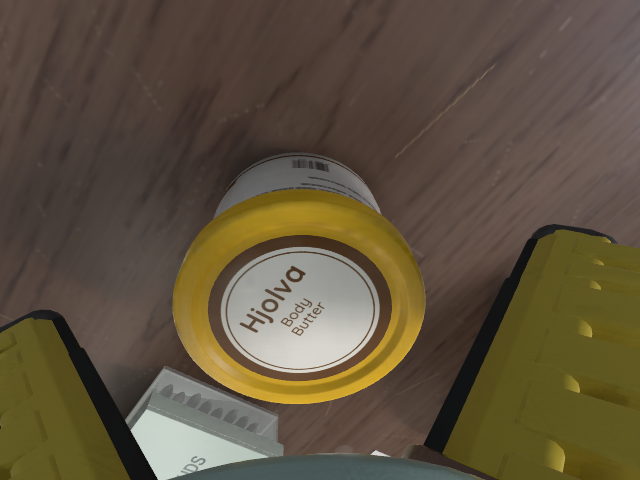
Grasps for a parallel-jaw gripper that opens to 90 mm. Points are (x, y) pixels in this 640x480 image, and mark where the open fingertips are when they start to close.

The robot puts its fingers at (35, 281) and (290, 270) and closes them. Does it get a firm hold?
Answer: No

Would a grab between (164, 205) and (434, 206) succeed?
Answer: Yes

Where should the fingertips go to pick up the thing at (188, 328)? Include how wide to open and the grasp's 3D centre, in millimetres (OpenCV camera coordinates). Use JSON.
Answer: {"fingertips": [[163, 260], [431, 252]], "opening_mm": 90, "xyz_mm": [-7, 5, 151]}

